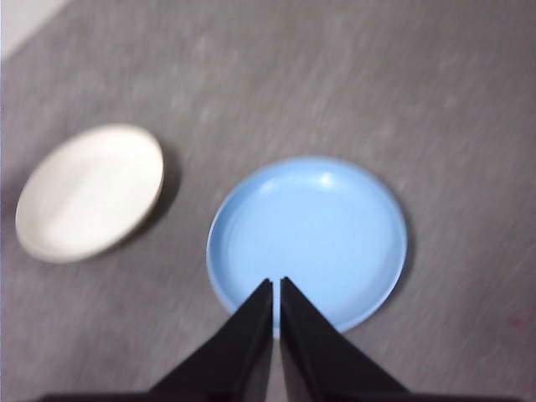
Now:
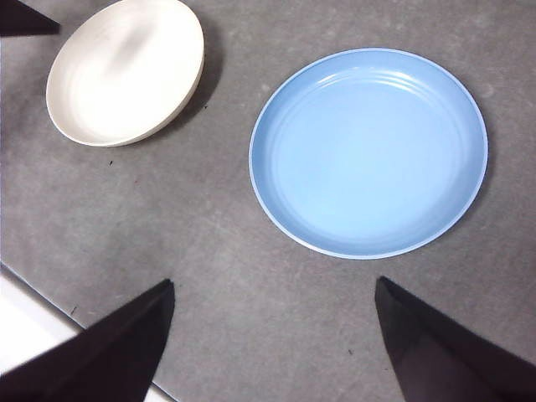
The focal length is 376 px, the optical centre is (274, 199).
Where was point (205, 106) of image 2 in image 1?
[165, 216]
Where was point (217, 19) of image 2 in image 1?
[174, 144]
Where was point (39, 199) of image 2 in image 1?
[3, 316]
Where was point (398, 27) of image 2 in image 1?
[323, 140]
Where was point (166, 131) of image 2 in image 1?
[129, 240]
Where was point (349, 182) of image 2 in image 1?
[297, 269]
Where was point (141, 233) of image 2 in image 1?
[105, 339]
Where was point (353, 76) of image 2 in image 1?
[291, 180]
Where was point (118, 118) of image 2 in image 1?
[85, 231]
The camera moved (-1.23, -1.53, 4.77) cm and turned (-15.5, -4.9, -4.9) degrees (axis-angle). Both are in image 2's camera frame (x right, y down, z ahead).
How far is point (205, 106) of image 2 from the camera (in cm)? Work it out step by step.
Match in image 1: (165, 216)
Lens distortion: small
Corrected for the turn = (165, 216) rotated by (15.5, 4.9, 4.9) degrees = (200, 105)
Parallax in x = 200 - 205 = -5 px, too small to triangulate
Estimated depth ~ 41.4 cm
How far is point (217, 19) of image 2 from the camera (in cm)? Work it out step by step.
Match in image 1: (174, 144)
Lens distortion: small
Corrected for the turn = (174, 144) rotated by (15.5, 4.9, 4.9) degrees = (211, 27)
Parallax in y = 27 - 19 = 8 px, too small to triangulate
Estimated depth ~ 45.2 cm
